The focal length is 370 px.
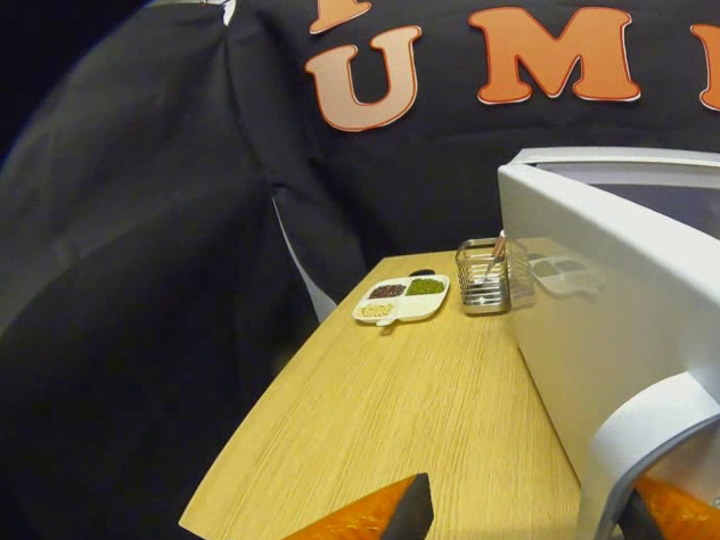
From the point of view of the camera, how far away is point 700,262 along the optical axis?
77 millimetres

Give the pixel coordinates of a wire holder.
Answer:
[488, 276]

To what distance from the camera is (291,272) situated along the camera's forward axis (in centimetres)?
109.4

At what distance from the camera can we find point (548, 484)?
0.709 feet

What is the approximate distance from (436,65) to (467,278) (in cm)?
56.9

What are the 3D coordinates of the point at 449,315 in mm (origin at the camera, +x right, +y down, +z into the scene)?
(137, 79, 546)

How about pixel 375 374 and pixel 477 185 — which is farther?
pixel 477 185

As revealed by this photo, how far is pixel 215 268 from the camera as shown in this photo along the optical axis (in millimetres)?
871

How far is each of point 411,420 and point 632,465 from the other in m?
0.305

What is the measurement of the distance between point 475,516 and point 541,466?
7.9 cm

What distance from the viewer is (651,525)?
0.179 feet

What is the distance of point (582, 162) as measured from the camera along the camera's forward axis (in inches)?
11.49

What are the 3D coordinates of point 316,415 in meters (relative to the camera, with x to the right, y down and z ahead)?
(-0.063, 0.186, 0.402)

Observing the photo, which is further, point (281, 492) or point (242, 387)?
point (242, 387)

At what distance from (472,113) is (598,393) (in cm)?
74.3

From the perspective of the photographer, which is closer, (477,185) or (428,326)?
(428,326)

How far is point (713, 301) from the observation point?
0.064m

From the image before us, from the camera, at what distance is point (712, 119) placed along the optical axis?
0.446 m
